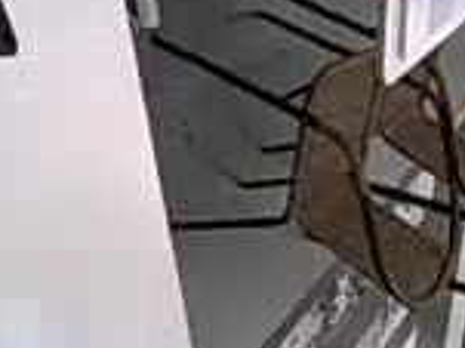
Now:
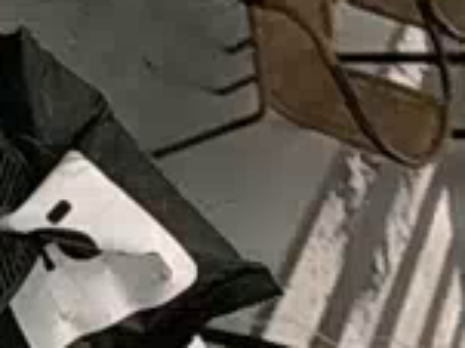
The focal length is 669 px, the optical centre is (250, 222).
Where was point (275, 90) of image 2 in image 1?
[303, 203]
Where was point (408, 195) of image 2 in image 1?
[381, 325]
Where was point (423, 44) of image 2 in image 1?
[431, 191]
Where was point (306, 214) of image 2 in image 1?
[287, 319]
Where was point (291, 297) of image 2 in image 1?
out of view
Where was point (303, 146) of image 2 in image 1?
[301, 253]
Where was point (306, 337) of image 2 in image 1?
out of view
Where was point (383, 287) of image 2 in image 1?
out of view
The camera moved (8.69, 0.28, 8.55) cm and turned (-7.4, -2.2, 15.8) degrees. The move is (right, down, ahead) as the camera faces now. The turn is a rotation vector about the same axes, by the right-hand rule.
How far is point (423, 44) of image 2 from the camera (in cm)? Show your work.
In image 1: (431, 191)
Lens distortion: small
Corrected for the turn = (431, 191) rotated by (7.4, 2.2, -15.8) degrees = (434, 50)
Shift in x = 434 - 423 = 11 px
Pixels from centre = 434 - 250 = 184 px
Depth = (focal length * move right - pixels from centre * move ahead) / shift = (669 * 8.69 - 184 * 8.55) / 11 = (5813.61 - 1573.2) / 11 = 4240.41 / 11 = 385.5 cm
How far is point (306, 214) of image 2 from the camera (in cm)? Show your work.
In image 1: (287, 319)
Lens distortion: small
Corrected for the turn = (287, 319) rotated by (7.4, 2.2, -15.8) degrees = (325, 216)
Shift in x = 325 - 306 = 19 px
Pixels from centre = 325 - 250 = 75 px
Depth = (focal length * move right - pixels from centre * move ahead) / shift = (669 * 8.69 - 75 * 8.55) / 19 = (5813.61 - 641.25) / 19 = 5172.36 / 19 = 272.2 cm
